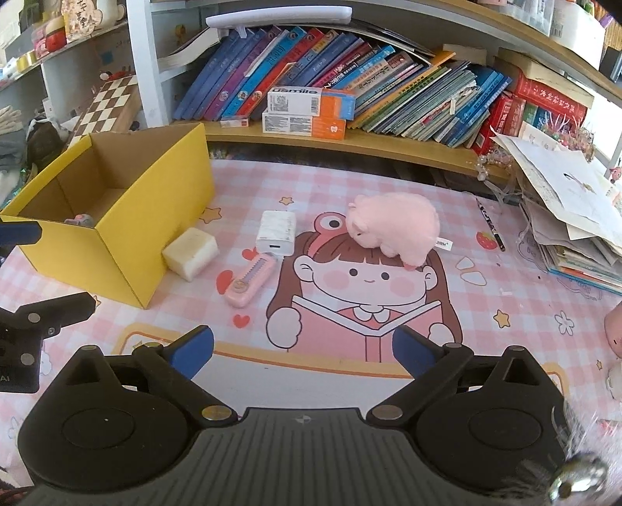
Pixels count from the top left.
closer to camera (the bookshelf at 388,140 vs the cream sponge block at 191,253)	The cream sponge block
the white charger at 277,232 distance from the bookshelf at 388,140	30.4 centimeters
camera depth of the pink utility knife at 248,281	29.2 centimeters
